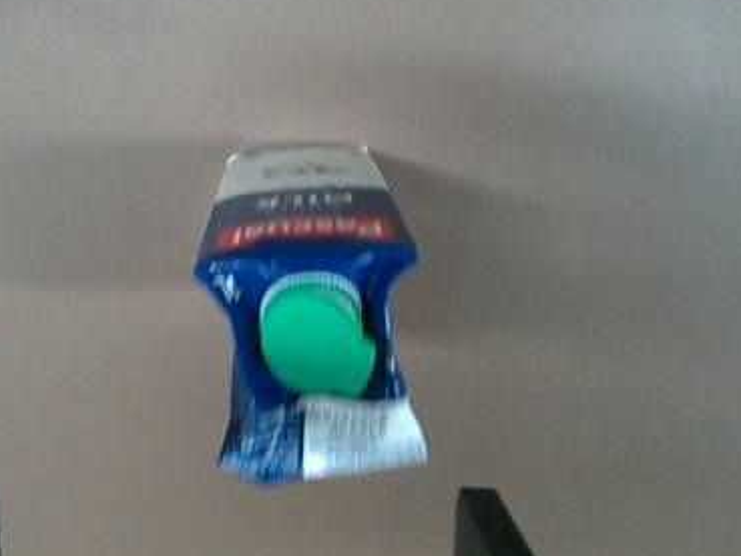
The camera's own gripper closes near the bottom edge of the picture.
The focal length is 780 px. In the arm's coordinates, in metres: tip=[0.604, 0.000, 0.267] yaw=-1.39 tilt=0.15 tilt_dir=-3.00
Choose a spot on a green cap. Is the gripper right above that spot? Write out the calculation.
Green cap: pixel (318, 352)
Where the gripper would land: (244, 381)
Offset right in the image ≈ 0.022 m
Offset up in the image ≈ 0.013 m
Image right, in the arm's axes = (cos(yaw), sin(yaw)) = (cos(-1.39), sin(-1.39)) = (0.180, -0.984)
Image up, in the arm's axes = (-sin(yaw), cos(yaw)) = (0.984, 0.180)
Move = offset right * image right + offset up * image up = 0.022 * (0.180, -0.984) + 0.013 * (0.984, 0.180) = (0.017, -0.019) m
New position = tip + move = (0.604, 0.000) + (0.017, -0.019) = (0.621, -0.019) m
Length of the move = sqrt(0.017^2 + (-0.019)^2) = 0.025 m
Lined up (within 0.02 m)? 0.025 >= 0.02, so no
